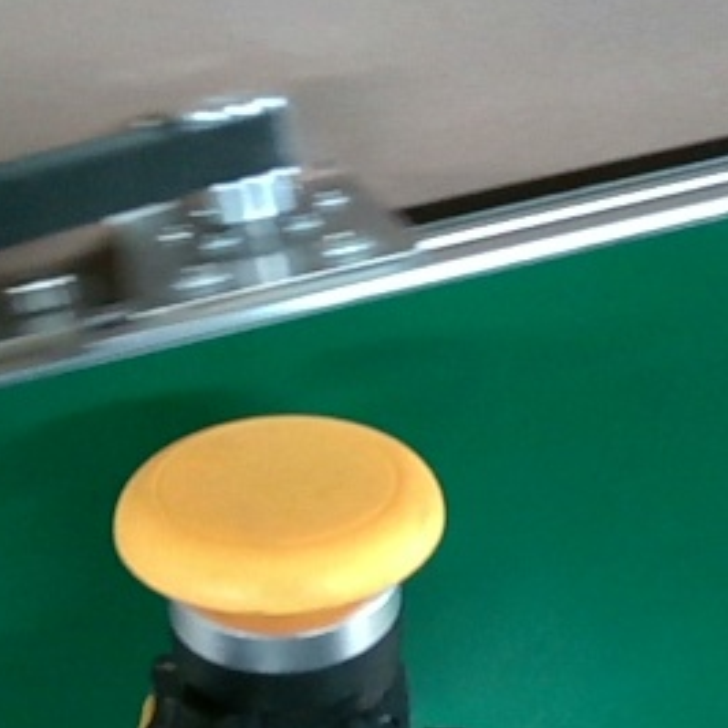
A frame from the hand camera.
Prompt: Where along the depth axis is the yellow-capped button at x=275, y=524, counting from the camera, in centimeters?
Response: 12.6

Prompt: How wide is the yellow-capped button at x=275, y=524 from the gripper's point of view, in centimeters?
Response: 4.0

